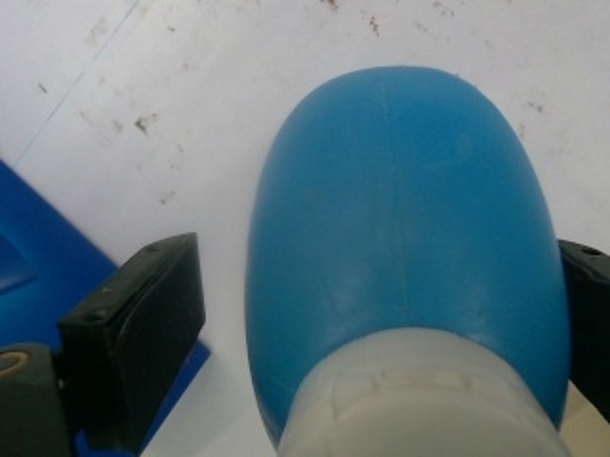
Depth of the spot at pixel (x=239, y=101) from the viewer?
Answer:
21.0 centimetres.
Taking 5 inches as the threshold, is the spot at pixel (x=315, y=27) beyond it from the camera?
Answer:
Yes.
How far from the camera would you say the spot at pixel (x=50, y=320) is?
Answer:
19.3 centimetres.
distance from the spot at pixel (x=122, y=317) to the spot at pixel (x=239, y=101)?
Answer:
16.0 centimetres.
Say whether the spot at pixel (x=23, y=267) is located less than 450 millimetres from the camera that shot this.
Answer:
Yes.
